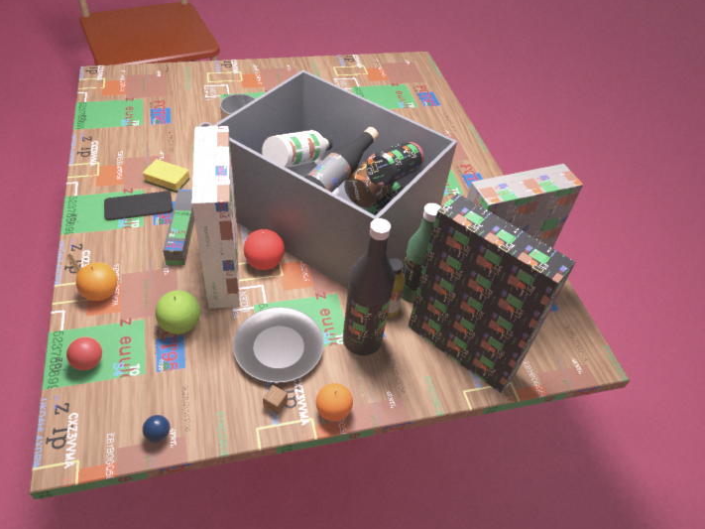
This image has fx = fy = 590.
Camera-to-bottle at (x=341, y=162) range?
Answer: approx. 1.18 metres
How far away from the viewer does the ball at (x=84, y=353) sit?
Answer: approx. 1.00 metres
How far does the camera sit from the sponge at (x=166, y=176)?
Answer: approx. 1.34 metres
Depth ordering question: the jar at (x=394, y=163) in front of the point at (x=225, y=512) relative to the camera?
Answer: yes
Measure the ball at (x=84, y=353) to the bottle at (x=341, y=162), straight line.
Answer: approx. 0.59 metres
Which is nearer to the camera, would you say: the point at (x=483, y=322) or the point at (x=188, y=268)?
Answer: the point at (x=483, y=322)
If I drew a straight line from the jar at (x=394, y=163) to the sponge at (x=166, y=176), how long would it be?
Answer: approx. 0.55 metres
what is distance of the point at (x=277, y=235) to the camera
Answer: approx. 1.20 metres
